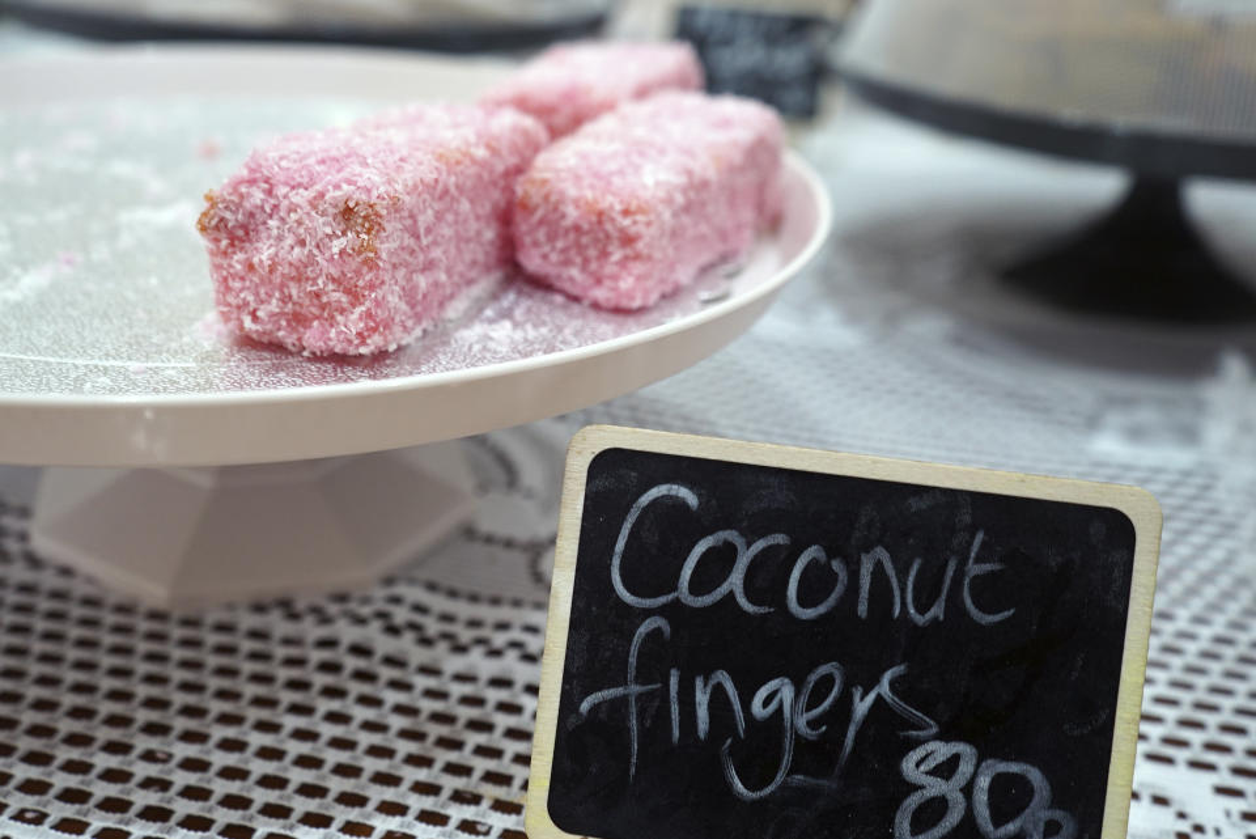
For my lab report, what is the width of the pink coconut cake at 365,225?
(A) 9.0 cm
(B) 4.7 cm
(C) 17.3 cm
(D) 33.1 cm
(B)
So how long's the faceted cake stand base?
(A) 5.3 cm
(B) 11.1 cm
(B)
What is the distance between the camera and the faceted cake stand base?
(A) 63.0 cm
(B) 42.6 cm
(B)
